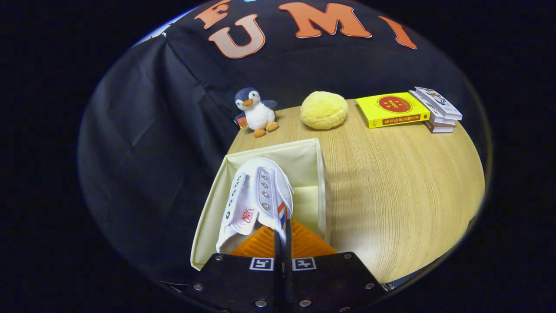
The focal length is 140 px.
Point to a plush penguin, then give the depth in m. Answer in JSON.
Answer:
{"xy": [256, 111], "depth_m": 0.526}

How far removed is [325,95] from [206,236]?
0.544 m

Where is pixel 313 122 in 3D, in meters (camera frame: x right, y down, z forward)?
(0.101, -0.150, 0.444)

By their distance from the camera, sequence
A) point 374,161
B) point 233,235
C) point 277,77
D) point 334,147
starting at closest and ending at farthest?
1. point 233,235
2. point 374,161
3. point 334,147
4. point 277,77

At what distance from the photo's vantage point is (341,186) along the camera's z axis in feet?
1.090

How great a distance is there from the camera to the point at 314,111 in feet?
1.391

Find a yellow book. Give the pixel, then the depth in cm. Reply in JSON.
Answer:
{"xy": [393, 109], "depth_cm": 35.6}

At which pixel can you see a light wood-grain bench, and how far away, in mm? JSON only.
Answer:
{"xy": [391, 187], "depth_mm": 273}

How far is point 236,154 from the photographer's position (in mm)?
276

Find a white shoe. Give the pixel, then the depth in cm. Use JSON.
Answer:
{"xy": [256, 198], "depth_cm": 14.0}

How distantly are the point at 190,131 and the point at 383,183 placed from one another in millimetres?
1037

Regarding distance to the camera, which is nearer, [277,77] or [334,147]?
[334,147]

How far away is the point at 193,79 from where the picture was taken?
2.099 ft

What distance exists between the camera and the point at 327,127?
1.478ft

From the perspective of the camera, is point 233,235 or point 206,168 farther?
point 206,168

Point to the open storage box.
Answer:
(319,174)

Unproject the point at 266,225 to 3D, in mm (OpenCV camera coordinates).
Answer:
(-16, 69, 124)

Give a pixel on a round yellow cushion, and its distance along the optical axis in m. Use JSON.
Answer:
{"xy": [323, 110], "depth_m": 0.414}

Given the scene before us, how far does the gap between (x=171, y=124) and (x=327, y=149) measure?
34.09 inches

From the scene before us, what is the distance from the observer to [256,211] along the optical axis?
0.131m

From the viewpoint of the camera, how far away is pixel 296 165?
26.9 cm

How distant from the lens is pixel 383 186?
0.284 m

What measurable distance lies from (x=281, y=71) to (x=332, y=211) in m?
0.737
